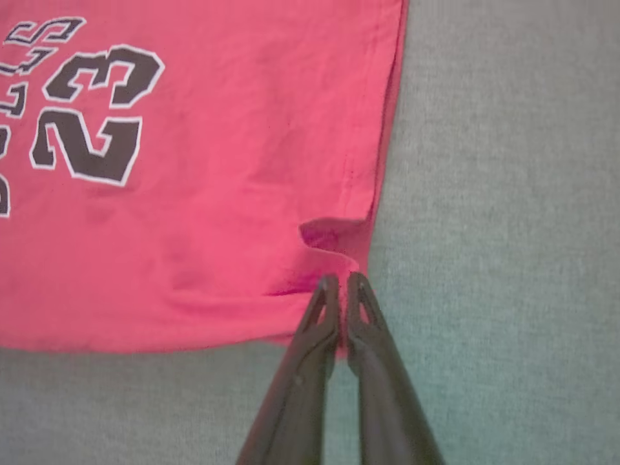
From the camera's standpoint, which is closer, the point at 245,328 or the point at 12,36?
the point at 245,328

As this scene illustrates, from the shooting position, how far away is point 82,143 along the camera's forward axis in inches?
7.89

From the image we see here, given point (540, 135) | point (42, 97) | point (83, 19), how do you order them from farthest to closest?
point (83, 19), point (42, 97), point (540, 135)

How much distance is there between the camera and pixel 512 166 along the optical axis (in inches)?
6.19

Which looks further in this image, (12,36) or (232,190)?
(12,36)

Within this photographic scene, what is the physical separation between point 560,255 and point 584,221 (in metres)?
0.02

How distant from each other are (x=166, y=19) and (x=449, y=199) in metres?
0.21

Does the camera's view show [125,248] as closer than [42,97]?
Yes

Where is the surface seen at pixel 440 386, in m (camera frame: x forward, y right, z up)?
(0.139, 0.061, -0.072)

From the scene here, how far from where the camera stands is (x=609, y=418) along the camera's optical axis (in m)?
0.12

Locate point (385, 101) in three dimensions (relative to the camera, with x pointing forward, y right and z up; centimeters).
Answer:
(17.7, 4.1, 7.2)

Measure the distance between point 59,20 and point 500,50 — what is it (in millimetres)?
300

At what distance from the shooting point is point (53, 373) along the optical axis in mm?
179

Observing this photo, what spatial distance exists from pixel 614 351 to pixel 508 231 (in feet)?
0.24

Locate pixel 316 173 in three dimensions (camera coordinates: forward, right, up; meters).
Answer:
(0.169, 0.004, 0.030)

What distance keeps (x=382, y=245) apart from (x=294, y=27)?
0.14 m

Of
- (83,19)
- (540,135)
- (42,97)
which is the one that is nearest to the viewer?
(540,135)

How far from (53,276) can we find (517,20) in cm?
30.1

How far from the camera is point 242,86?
18.8cm

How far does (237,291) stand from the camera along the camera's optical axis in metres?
0.15

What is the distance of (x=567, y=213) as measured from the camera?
0.480ft

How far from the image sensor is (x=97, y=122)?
0.20 m

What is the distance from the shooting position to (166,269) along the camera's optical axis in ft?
0.54
